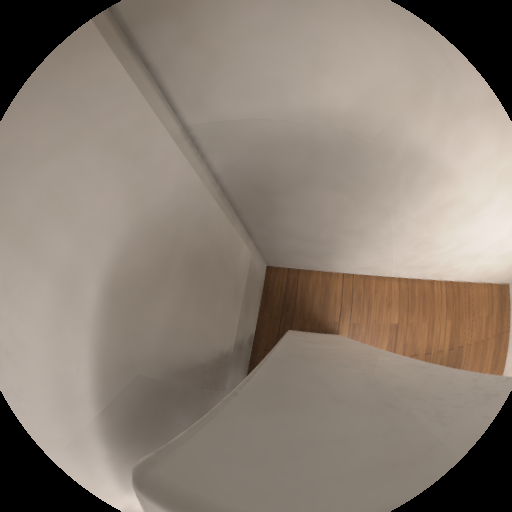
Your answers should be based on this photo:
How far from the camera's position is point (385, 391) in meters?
0.206

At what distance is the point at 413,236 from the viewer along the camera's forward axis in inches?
34.71

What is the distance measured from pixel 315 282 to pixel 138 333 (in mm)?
1931

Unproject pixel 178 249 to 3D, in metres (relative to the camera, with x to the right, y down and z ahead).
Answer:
(-0.272, -0.023, 0.570)

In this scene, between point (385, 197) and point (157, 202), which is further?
point (385, 197)

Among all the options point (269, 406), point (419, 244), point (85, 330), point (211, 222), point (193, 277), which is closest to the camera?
point (269, 406)

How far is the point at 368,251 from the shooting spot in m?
1.277

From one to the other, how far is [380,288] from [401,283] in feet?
1.153

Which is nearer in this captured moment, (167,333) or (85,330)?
(85,330)

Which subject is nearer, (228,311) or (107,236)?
(107,236)

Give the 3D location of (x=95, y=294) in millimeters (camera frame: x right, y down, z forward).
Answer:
(-368, 88, 272)

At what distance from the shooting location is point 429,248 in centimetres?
93.5

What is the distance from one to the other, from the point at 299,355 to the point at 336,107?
2.917ft

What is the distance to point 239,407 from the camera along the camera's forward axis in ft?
0.590

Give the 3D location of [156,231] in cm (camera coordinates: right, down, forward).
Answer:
(-29.9, -7.4, 46.1)

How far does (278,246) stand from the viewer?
1560 mm

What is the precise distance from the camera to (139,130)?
0.311 m

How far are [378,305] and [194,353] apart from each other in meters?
2.053

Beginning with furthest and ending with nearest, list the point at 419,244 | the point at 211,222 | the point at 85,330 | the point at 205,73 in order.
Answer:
the point at 419,244 → the point at 211,222 → the point at 205,73 → the point at 85,330

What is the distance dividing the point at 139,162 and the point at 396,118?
807 mm

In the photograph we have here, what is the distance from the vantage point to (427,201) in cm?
56.5

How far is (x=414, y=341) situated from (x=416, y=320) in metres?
0.279

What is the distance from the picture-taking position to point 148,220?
0.425 m
